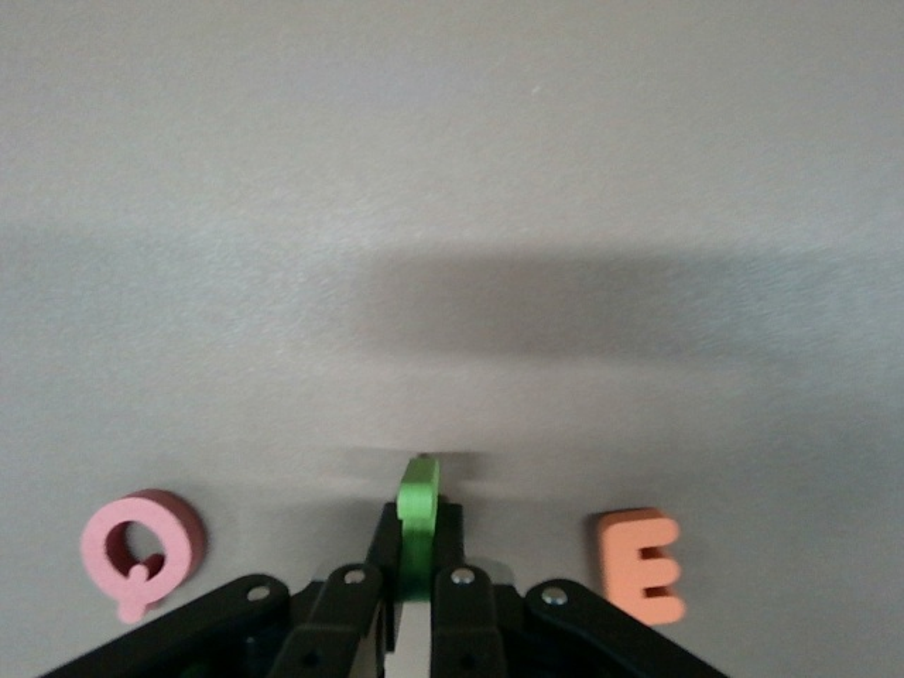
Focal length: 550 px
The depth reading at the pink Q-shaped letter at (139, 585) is 15.9 cm.
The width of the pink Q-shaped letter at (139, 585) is 3.5 cm.
